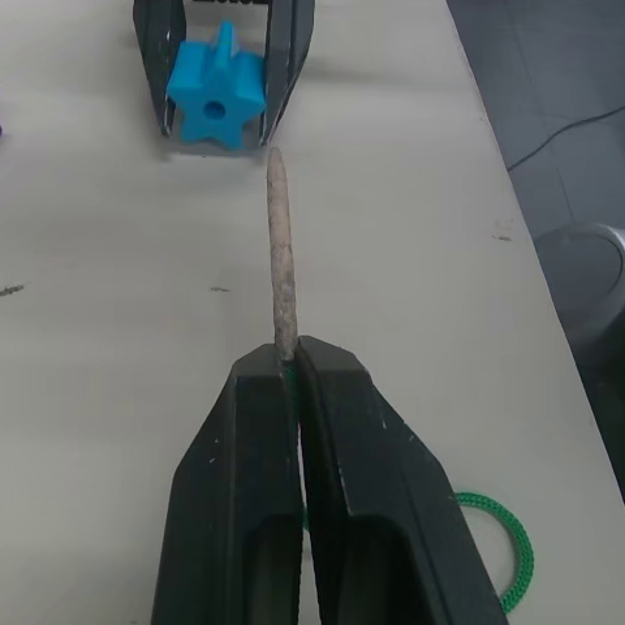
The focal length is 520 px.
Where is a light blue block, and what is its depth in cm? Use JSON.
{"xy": [214, 85], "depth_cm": 16.2}
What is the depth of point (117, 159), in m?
0.18
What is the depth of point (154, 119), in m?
0.19
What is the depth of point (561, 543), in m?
0.12
